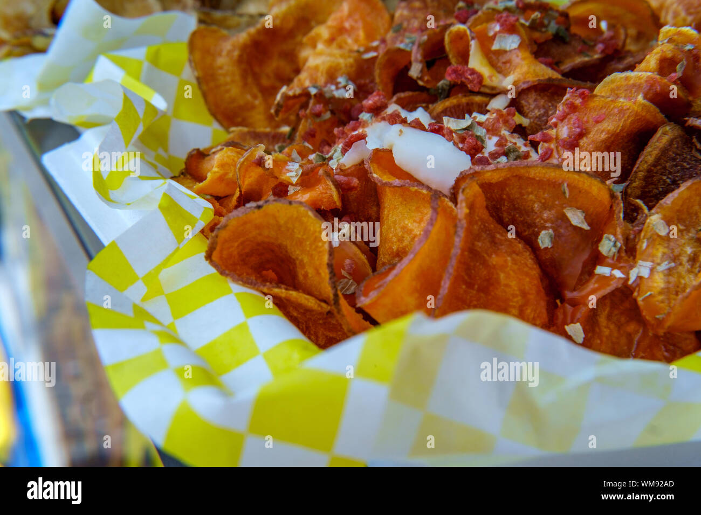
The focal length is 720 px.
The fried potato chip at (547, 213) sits 20.4 cm from the camera.
